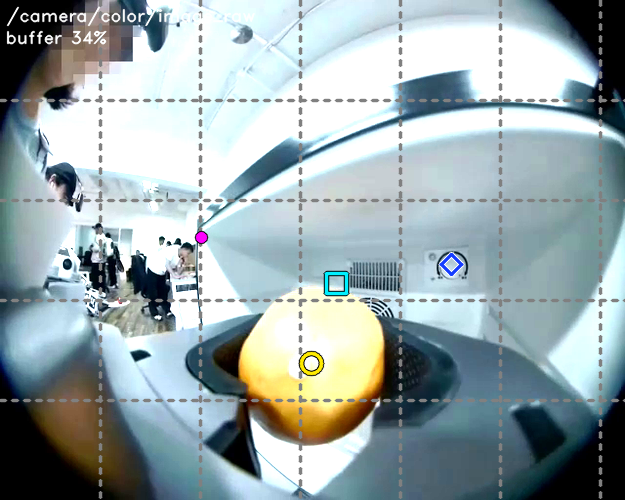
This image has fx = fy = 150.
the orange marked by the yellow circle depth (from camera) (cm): 6
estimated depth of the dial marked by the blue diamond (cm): 17
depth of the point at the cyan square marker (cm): 28
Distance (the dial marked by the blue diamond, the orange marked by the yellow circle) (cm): 22
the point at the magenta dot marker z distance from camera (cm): 19
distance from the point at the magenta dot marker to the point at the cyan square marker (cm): 25
